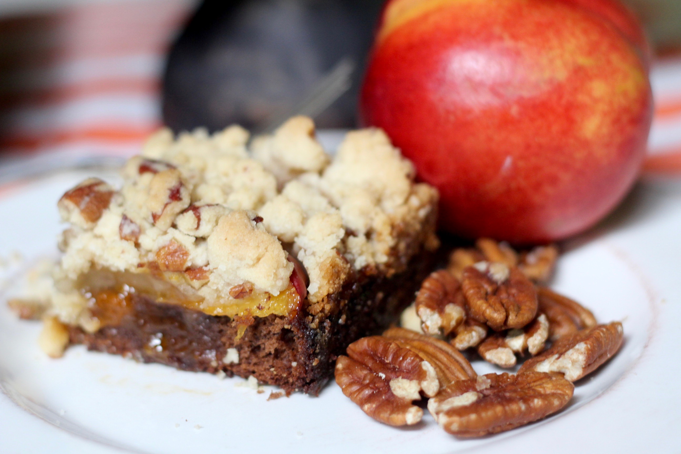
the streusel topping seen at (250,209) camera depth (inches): 8
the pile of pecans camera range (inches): 8
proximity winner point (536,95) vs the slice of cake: slice of cake
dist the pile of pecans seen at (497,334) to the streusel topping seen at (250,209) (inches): 2
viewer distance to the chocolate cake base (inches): 8
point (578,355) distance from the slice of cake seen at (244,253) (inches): 3
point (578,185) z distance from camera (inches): 9
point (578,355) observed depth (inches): 7
